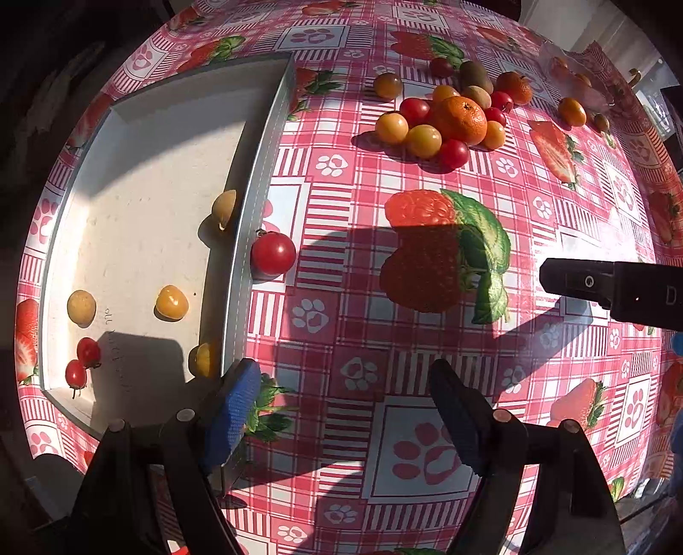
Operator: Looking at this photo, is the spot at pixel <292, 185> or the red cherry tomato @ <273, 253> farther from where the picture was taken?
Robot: the spot at pixel <292, 185>
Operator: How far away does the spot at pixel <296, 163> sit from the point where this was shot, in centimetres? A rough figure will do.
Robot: 16 cm
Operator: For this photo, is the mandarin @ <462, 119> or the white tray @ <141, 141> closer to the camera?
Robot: the mandarin
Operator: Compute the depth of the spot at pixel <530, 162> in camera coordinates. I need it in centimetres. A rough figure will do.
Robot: 16 cm
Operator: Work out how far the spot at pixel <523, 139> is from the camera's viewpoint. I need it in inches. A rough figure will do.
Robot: 6 in
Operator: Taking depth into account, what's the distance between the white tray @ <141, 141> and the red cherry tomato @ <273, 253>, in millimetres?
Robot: 203 mm
